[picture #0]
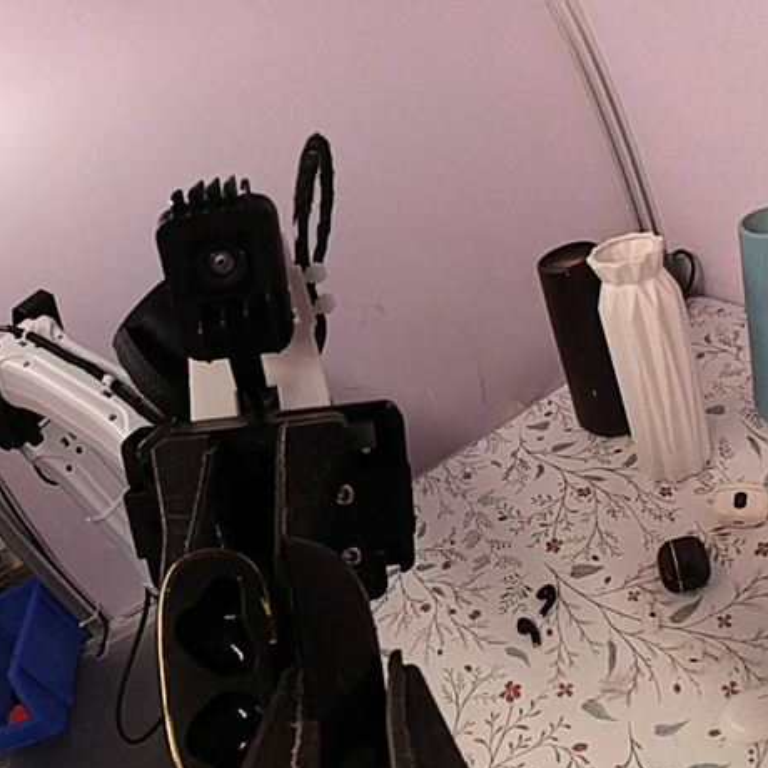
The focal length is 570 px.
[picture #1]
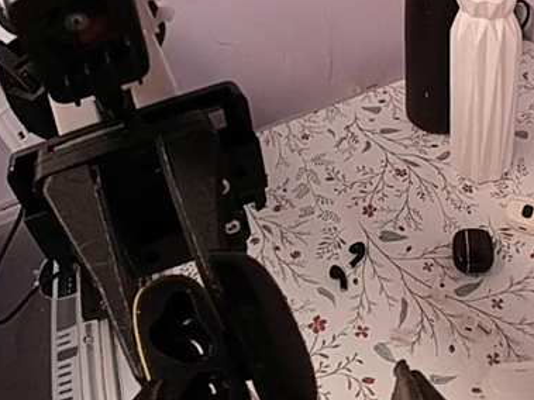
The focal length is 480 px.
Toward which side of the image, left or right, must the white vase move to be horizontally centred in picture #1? Left.
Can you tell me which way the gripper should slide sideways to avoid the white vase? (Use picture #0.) Left.
